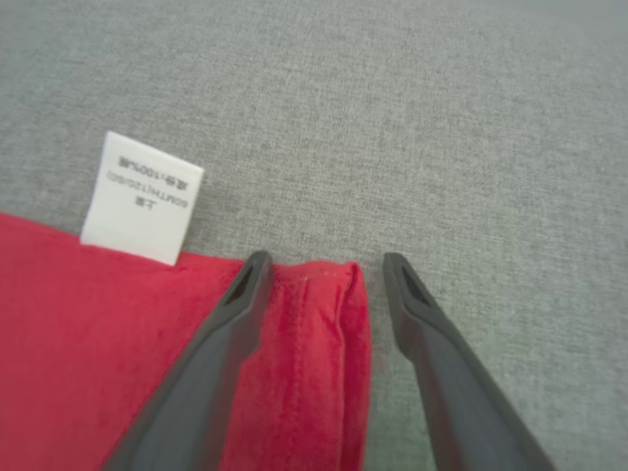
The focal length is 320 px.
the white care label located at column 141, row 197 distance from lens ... 9.3cm
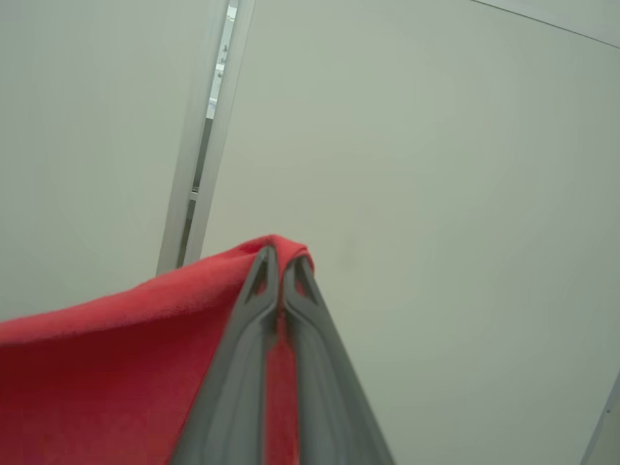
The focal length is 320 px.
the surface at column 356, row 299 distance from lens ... 68.1cm
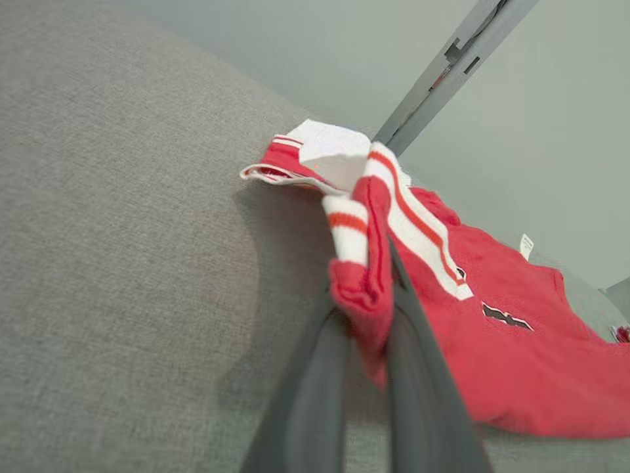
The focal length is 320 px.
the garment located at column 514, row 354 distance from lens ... 21.4cm
